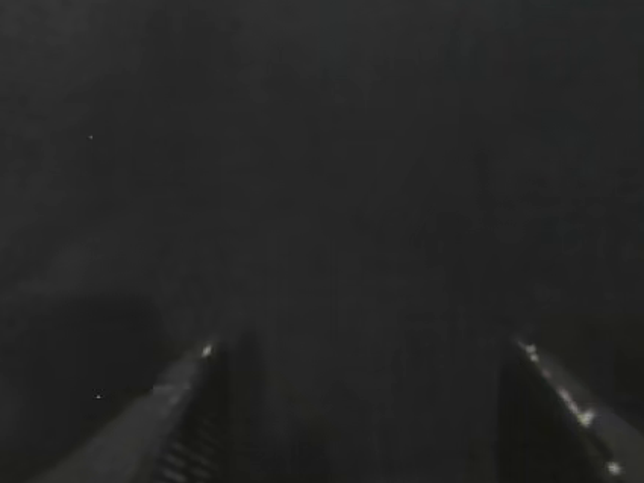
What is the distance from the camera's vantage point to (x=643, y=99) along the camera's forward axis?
0.390 meters

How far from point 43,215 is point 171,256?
0.067 metres

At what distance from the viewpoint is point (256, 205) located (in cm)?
36.6

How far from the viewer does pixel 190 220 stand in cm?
36.3

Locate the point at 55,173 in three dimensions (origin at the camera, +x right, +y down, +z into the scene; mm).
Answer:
(-132, -34, 375)

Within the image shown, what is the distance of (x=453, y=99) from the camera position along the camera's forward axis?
39.1 cm

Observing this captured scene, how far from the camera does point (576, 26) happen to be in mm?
411

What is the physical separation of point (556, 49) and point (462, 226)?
0.125 metres

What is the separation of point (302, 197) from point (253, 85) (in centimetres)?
7.3

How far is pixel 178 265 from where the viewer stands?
0.354m

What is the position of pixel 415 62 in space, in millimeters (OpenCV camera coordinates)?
(51, -98, 402)

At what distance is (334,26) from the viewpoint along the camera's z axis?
0.413m

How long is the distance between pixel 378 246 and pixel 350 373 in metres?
0.063

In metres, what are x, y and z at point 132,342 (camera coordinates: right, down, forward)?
(-0.084, 0.045, 0.338)

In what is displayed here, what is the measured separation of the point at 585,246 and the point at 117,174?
0.760ft

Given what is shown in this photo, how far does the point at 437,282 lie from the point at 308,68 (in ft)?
0.457

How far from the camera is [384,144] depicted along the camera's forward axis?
0.380m

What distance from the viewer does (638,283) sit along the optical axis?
0.346m
